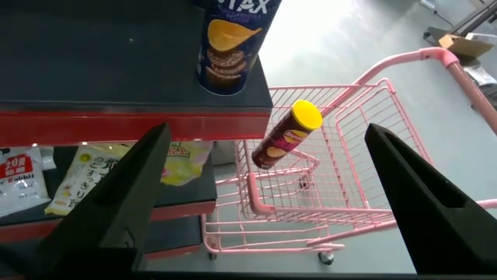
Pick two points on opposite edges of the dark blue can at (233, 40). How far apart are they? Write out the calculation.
Real size ≈ 5.8 cm
Edges: (203, 27), (257, 51)
Apparent size = √((257 - 203)² + (51 - 27)²) = 59 px
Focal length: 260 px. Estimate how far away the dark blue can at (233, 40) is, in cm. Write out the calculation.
Depth = focal length × real size / apparent size = 260 × 5.8 / 59 = 25.6 cm
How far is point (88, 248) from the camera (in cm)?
6.5
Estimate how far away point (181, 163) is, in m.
0.592
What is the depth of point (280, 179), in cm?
126.6
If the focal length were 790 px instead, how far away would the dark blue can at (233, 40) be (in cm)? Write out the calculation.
Depth = focal length × real size / apparent size = 790 × 5.8 / 59 = 77.7 cm
